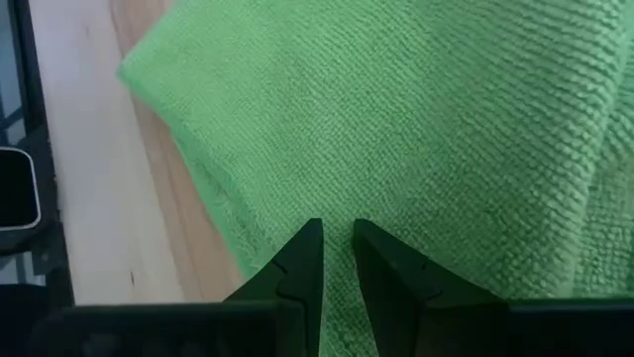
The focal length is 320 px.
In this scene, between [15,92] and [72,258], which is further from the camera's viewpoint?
[15,92]

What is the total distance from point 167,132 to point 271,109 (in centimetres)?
5.5

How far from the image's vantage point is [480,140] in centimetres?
9.6

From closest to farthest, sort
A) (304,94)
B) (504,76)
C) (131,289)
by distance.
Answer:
1. (504,76)
2. (304,94)
3. (131,289)

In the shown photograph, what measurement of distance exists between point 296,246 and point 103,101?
0.15 metres

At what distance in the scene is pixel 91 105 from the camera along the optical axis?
16.9cm

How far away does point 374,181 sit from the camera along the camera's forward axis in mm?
110

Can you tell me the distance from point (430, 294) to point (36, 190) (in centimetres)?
19.0

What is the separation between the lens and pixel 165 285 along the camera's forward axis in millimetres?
141

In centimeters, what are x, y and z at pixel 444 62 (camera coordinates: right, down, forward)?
(4.1, -3.7, 10.4)

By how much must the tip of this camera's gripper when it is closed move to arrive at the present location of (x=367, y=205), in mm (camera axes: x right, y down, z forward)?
(7, -9, 1)

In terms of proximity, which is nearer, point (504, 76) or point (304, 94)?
point (504, 76)

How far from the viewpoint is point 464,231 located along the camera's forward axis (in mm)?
97

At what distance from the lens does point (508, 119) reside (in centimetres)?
9.3

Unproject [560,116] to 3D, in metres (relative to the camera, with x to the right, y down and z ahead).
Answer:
(0.066, -0.016, 0.086)

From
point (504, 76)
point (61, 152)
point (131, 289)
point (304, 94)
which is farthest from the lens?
point (61, 152)

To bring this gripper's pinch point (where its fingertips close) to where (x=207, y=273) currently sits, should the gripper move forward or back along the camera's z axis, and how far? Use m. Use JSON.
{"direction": "forward", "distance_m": 0.025}

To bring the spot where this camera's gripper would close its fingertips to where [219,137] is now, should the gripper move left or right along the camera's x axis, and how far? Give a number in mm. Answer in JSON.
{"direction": "left", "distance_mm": 50}

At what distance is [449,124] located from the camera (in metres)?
0.10

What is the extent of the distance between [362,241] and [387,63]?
0.06 meters

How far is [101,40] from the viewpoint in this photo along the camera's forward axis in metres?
0.17

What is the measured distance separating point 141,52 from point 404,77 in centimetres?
12.5

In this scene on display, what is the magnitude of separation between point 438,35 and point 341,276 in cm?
8.6

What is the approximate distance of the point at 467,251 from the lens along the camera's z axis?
96 mm

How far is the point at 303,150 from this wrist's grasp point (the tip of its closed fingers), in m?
0.03

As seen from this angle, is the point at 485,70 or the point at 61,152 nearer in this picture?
the point at 485,70

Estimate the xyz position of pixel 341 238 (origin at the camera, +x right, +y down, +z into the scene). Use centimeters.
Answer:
(0.9, 2.1, 11.2)
